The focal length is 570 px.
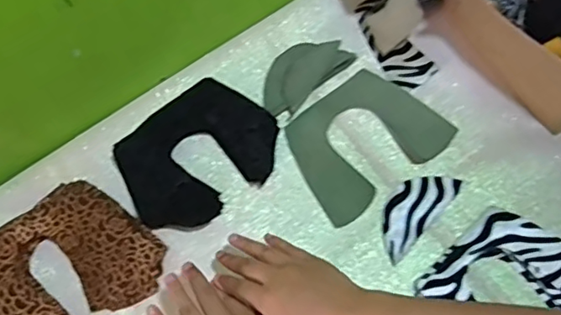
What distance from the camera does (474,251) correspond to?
1.787ft

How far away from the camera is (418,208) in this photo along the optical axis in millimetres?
573

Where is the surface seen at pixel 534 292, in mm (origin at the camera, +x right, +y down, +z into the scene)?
(242, 129, 534)

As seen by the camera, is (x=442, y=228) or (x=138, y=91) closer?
(x=442, y=228)

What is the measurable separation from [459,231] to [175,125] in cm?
30.8

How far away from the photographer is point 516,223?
55.1cm

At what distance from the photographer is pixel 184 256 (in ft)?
1.89

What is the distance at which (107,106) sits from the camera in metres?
0.64

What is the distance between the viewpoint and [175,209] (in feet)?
1.93

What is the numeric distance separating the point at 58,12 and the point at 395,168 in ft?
1.14

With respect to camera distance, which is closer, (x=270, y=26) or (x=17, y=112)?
(x=17, y=112)

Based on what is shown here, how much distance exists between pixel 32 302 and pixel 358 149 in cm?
35.1

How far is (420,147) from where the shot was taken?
59.1 centimetres

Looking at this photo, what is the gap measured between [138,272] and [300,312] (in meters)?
0.19

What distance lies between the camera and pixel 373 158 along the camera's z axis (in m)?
0.60

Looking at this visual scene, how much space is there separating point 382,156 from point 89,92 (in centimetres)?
31.2

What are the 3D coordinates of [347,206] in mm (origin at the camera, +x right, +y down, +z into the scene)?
(68, 50, 580)

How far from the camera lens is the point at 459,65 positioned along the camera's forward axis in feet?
2.05

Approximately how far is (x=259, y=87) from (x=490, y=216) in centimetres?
27.6

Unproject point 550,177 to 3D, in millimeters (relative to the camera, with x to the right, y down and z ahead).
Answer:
(275, 21, 572)

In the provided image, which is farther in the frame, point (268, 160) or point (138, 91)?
point (138, 91)
